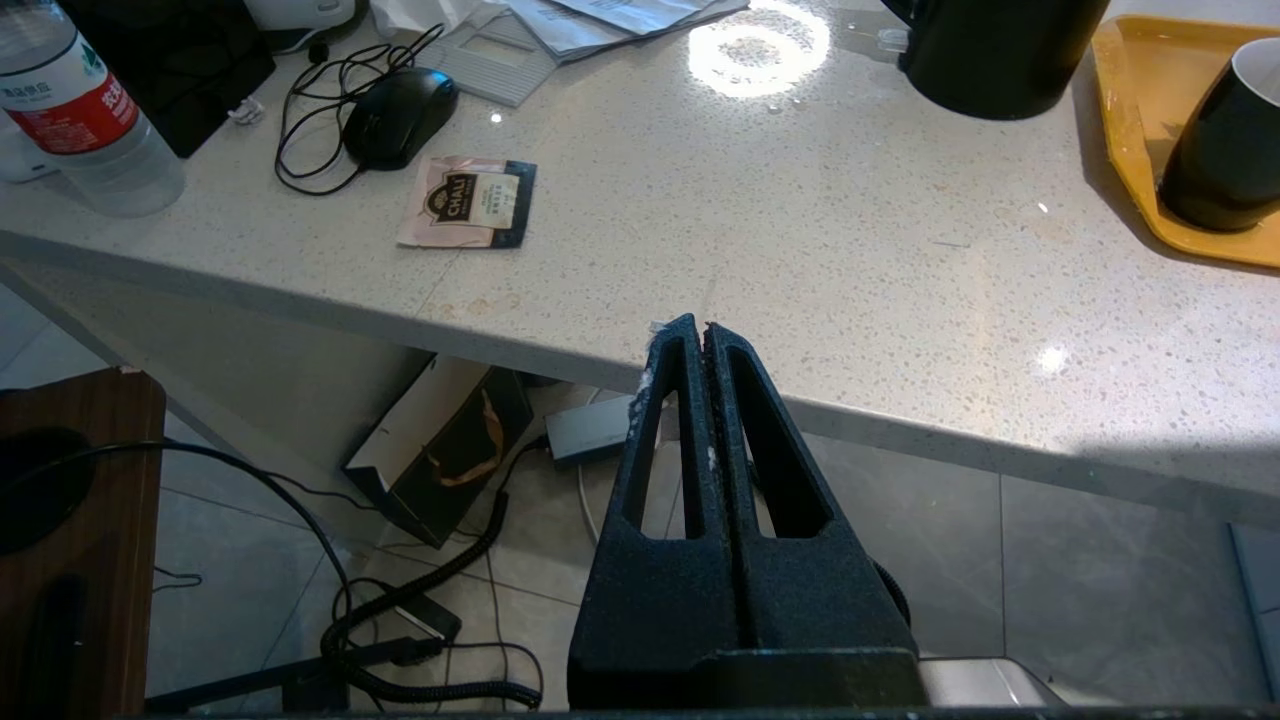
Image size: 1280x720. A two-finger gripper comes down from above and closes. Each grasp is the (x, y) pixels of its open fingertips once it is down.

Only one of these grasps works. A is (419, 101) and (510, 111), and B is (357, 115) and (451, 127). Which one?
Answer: B

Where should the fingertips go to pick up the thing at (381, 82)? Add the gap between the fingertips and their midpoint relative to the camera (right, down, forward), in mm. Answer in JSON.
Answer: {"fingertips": [[324, 148], [433, 160]], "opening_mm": 90, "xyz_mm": [-206, -164, 500]}

